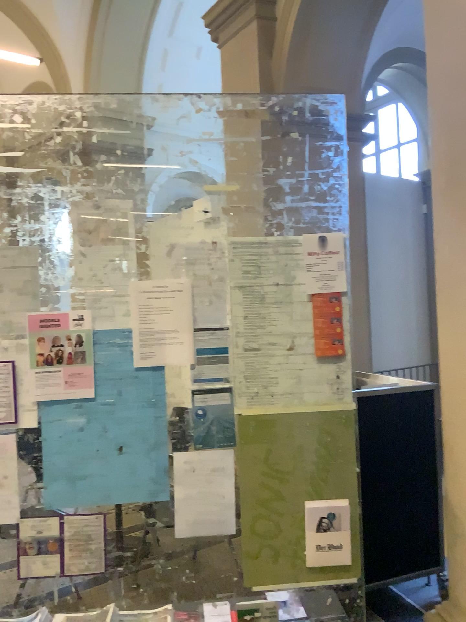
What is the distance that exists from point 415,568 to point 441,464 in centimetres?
83

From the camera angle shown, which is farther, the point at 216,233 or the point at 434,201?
the point at 434,201

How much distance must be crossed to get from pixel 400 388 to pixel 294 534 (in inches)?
48.6

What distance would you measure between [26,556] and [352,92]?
3940 millimetres

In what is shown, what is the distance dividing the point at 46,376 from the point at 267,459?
814 millimetres

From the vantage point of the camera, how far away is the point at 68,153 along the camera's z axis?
5.81ft

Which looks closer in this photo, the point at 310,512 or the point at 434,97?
the point at 310,512

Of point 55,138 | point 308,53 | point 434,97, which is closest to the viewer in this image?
point 55,138

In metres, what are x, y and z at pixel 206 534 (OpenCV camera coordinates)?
(-0.09, 0.81, 1.81)

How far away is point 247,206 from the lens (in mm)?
1822

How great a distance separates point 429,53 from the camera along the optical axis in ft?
7.43

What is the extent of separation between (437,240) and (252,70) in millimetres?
2601

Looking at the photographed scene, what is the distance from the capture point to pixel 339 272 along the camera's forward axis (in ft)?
6.03

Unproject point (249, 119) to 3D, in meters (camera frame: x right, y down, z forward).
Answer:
(0.06, -0.66, 1.85)

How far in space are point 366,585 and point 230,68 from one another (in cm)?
412

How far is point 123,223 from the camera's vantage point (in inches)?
70.7

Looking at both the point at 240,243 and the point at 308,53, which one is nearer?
the point at 240,243

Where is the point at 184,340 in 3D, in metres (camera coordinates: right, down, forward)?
(-0.16, 0.12, 1.78)

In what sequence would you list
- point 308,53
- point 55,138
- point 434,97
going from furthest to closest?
point 308,53 → point 434,97 → point 55,138

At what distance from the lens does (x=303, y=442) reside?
1.84 metres

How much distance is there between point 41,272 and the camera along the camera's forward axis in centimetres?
176

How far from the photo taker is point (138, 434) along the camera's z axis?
1.79 metres

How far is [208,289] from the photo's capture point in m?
1.82
